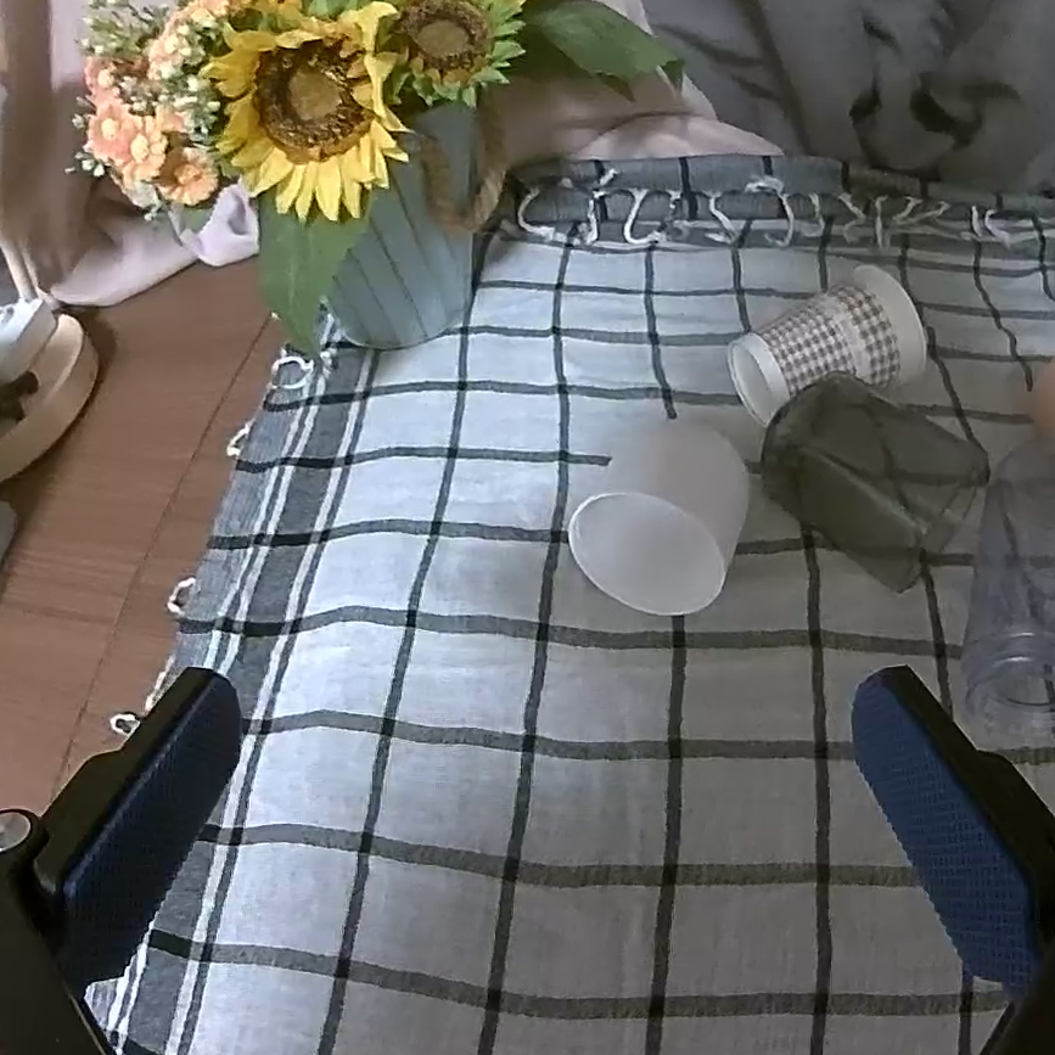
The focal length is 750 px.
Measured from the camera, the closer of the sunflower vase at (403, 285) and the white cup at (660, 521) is the white cup.
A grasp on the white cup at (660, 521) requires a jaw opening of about 6.2 cm.
